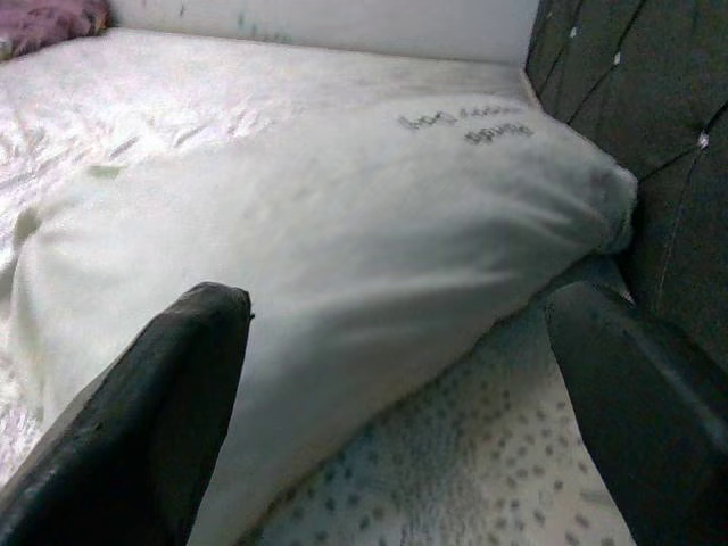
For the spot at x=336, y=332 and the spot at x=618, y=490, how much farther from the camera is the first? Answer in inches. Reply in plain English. About 6.9 inches.
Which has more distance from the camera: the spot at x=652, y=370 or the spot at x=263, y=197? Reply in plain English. Farther: the spot at x=263, y=197
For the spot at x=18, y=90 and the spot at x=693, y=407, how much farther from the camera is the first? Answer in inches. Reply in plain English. The spot at x=18, y=90 sits 33.7 inches further back.
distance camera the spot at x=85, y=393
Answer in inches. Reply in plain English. About 2.4 inches from the camera.
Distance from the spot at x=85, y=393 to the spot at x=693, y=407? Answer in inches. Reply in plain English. That's roughly 3.2 inches.
